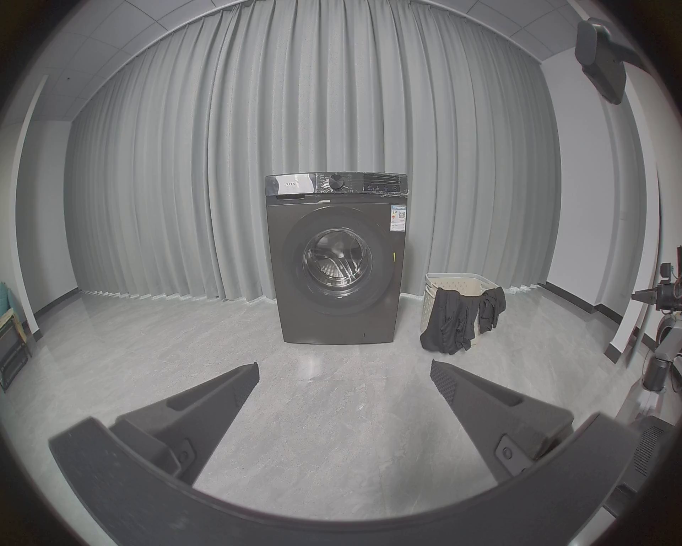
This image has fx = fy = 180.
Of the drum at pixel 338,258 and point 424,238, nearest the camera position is the drum at pixel 338,258.
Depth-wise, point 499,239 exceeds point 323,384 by 0.62 m.
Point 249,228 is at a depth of 1.27 m.
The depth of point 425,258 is 1.34 m.
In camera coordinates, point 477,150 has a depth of 1.07 m.
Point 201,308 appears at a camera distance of 1.27 m.
